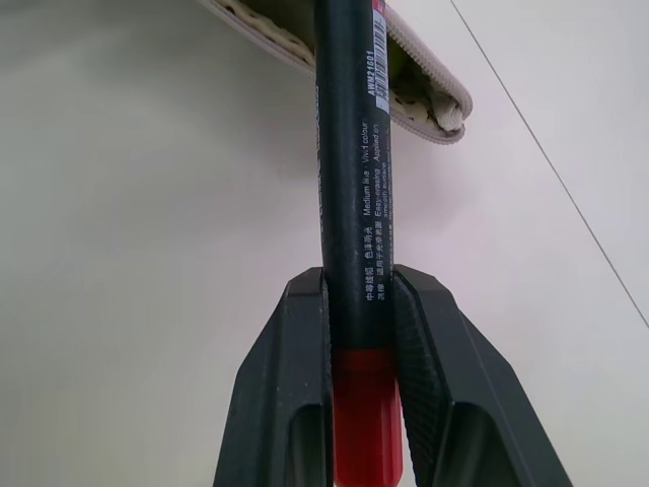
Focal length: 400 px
the spot at (359, 205) depth estimate - 3.4 inches.
the spot at (421, 337) / the spot at (512, 83) distance - 10.7 inches.
d(the spot at (359, 205), the spot at (378, 241)) - 0.4 inches.
